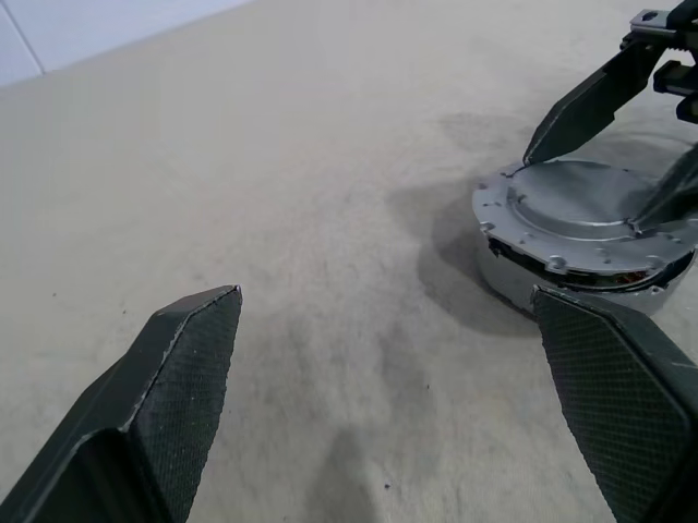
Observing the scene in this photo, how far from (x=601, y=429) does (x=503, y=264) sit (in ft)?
0.38

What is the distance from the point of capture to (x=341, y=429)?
0.551ft

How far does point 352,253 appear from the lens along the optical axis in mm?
233

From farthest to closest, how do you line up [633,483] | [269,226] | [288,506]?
[269,226]
[288,506]
[633,483]

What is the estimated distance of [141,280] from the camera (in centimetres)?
23.5

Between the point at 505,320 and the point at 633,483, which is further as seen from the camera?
the point at 505,320

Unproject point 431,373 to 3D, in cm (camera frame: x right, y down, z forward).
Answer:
(3.4, 4.6, 18.3)

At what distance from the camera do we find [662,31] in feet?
0.62

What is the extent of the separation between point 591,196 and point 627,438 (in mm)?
145

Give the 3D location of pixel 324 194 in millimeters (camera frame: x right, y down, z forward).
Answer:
(-17, -46, 272)

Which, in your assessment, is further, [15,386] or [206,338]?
[15,386]

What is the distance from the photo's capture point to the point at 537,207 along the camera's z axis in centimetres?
18.3

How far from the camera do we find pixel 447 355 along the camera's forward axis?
18.8cm

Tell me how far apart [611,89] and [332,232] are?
0.16 meters

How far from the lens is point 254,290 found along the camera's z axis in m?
0.22

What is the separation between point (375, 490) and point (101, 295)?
17.9cm

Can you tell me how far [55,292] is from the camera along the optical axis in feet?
0.78

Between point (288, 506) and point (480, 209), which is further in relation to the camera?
point (480, 209)

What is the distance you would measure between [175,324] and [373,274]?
0.16m

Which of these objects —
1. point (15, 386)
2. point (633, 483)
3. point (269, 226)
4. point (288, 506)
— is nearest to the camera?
point (633, 483)

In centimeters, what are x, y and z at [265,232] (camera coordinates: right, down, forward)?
(-5.1, -2.0, 25.1)

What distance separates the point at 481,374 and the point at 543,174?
0.10 m

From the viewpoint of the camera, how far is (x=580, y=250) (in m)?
0.17
